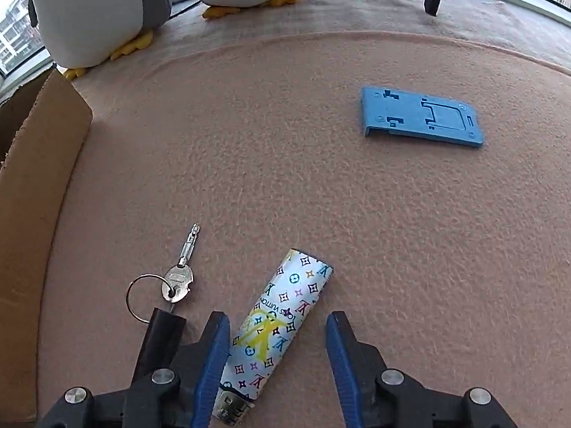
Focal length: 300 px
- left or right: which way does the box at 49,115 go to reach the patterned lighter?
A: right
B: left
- A
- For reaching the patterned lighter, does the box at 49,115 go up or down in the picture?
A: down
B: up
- A
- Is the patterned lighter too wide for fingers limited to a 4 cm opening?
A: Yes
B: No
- B
